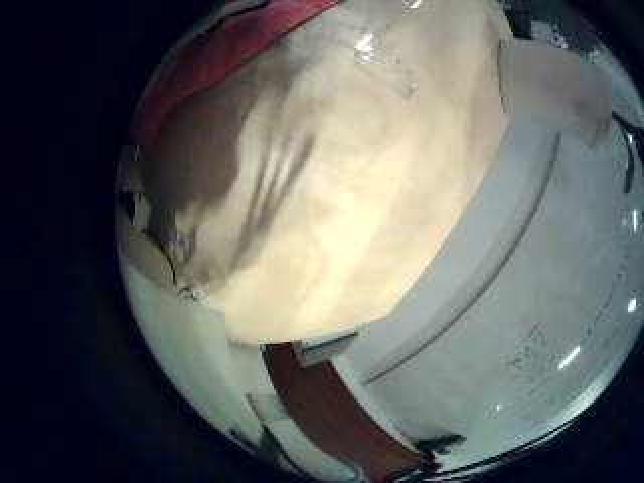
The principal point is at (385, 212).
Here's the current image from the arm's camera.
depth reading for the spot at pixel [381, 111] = 3.8 inches.
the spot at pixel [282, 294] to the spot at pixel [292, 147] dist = 5.4 inches.
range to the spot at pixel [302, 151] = 3.2 inches.
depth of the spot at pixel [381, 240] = 6.7 inches.
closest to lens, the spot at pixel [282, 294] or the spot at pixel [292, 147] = The spot at pixel [292, 147].
